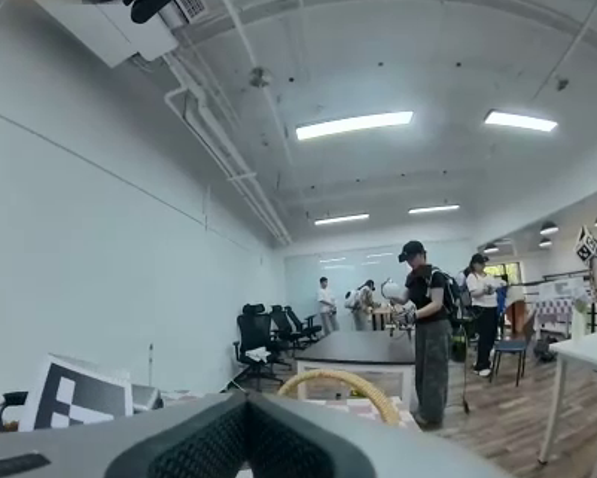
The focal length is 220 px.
Can you tell me whether the spot at pixel column 173, row 355 or the spot at pixel column 94, row 136 is closer to the camera?
spot at pixel column 94, row 136

From this vantage point, how far off is the spot at pixel column 369, row 194, in metres? Just the number.
5.38

How far away does the spot at pixel column 401, row 163 sit from the point where this was shot, in metres? Just the number.
4.45

I'm checking: the spot at pixel column 146, row 146 further than 0.75 meters from the camera? Yes or no?
yes

Need depth of the spot at pixel column 164, row 384 from the camera. In metres, please. Just the number.
1.33

distance from camera to the spot at pixel column 301, row 291, in metres? Just the number.
5.64

